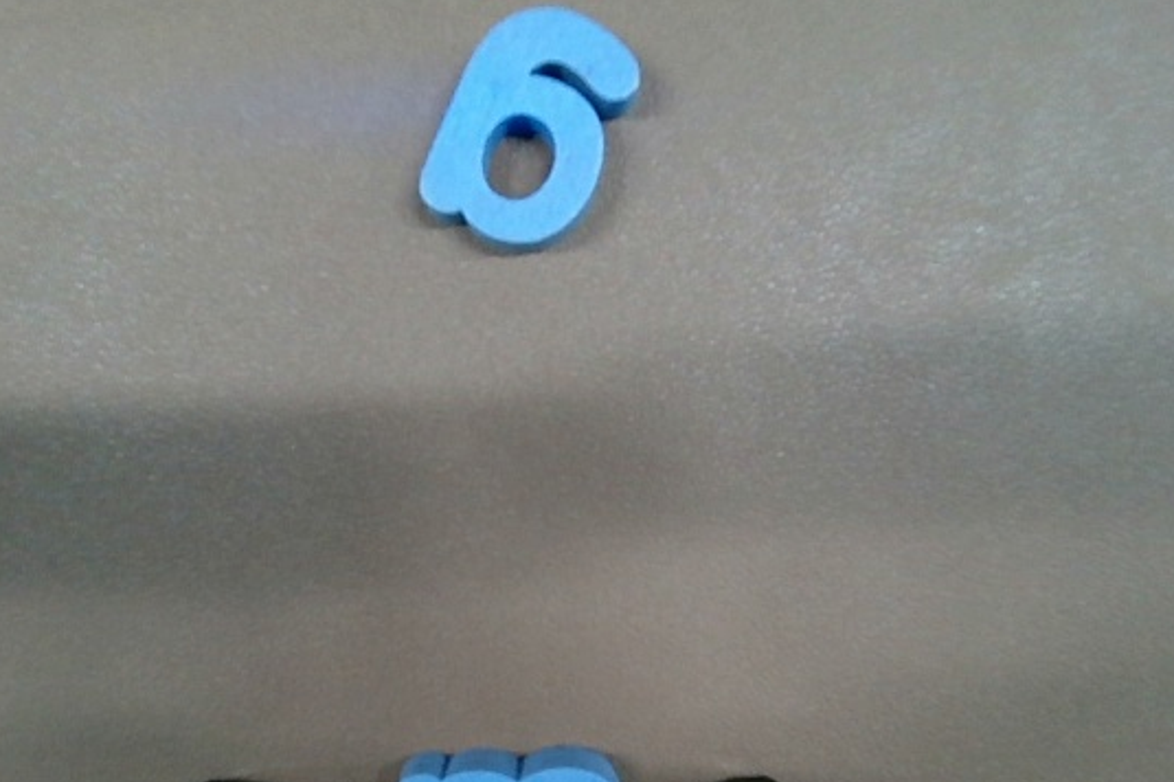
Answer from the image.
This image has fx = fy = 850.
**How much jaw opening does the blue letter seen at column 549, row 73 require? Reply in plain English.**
A gripper closing on the blue letter seen at column 549, row 73 needs an opening of about 23 mm.

